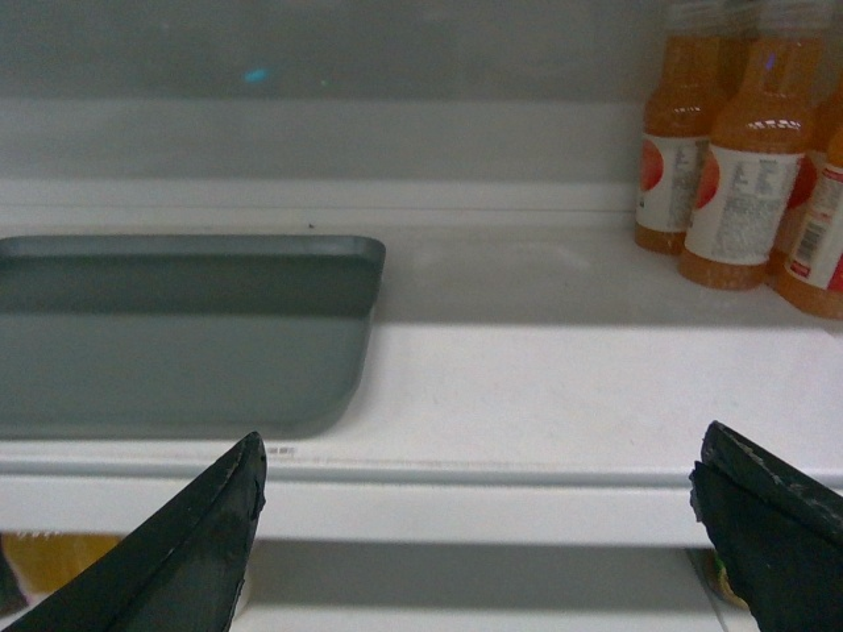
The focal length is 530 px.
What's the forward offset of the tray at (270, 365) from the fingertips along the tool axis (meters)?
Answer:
0.191 m
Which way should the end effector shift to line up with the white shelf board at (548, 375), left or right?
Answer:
Right
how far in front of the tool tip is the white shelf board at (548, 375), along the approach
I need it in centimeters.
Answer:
19.0 cm
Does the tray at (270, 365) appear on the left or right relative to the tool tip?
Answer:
Left
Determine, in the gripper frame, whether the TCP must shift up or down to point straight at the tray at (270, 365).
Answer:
Down
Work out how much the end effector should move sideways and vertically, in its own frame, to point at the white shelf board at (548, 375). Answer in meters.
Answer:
0.060 m right and 0.119 m down
